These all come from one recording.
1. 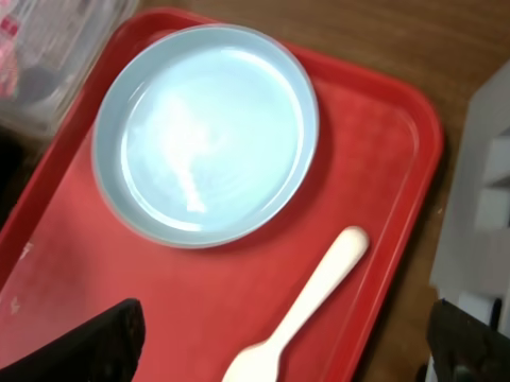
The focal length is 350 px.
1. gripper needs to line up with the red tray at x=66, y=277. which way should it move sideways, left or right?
Left.
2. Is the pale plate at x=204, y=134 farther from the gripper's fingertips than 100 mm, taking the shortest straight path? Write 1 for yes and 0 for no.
1
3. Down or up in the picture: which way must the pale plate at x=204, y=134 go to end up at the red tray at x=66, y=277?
Down.
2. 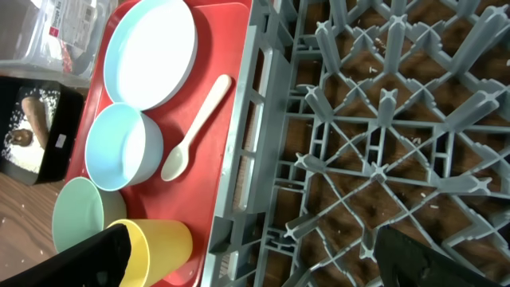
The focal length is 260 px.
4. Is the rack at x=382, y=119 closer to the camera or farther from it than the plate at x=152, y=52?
Closer.
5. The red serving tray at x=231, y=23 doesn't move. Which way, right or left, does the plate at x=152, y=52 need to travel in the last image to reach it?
Right.
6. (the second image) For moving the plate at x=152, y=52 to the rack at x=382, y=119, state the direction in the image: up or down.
Down.
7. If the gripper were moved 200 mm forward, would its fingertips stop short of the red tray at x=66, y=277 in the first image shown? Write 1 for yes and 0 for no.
0
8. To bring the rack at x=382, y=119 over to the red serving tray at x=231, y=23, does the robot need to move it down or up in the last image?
Up.
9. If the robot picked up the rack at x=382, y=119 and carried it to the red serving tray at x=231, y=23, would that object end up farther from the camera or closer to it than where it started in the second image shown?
Farther.
